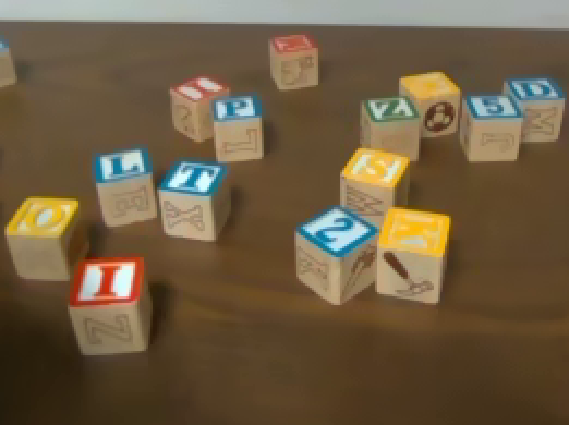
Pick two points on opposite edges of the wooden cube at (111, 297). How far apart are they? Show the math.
Physical size ~ 4.2 cm
Opposite edges: (111, 258), (111, 354)
Apparent size = 354 - 258 = 96 px
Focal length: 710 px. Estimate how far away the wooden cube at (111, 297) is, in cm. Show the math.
Depth = focal length * physical size / apparent size = 710 * 4.2 / 96 = 31.1 cm
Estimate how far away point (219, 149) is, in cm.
44.1
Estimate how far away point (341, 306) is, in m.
0.333
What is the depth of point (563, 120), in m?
0.462
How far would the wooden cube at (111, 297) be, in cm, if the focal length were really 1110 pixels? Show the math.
Depth = focal length * physical size / apparent size = 1110 * 4.2 / 96 = 48.6 cm
